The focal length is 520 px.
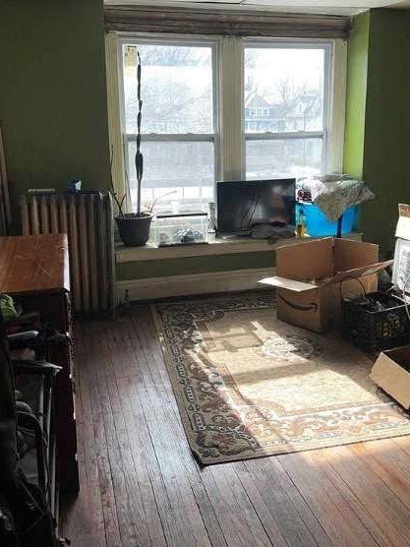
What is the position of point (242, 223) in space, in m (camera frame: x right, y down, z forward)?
(0.31, -0.41, 4.30)

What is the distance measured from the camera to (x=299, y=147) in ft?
14.6

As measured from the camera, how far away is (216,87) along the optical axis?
163 inches

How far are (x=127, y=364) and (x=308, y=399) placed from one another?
110 centimetres

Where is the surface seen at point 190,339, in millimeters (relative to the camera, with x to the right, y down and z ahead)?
(-96, 436, 3499)

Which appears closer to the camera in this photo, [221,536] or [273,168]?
[221,536]

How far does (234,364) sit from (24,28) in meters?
2.61

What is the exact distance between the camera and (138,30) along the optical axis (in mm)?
3803

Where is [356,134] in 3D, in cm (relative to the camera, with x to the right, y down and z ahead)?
(128, -118, 430)

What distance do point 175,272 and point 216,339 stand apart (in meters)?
0.89

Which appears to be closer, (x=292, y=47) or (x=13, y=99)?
(x=13, y=99)

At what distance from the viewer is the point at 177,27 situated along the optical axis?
387 centimetres

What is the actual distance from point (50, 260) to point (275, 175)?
2.71 metres

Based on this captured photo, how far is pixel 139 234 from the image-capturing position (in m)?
3.97

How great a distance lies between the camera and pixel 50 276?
1.97 m

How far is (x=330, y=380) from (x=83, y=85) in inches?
102

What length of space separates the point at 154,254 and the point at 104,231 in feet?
1.64

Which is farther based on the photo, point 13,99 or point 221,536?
point 13,99

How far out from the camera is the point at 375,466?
2.21 metres

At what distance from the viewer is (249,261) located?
4.34 metres

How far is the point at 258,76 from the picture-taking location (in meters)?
4.19

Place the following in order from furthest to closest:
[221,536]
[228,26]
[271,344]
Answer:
[228,26]
[271,344]
[221,536]

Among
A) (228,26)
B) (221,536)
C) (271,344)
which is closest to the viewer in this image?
(221,536)
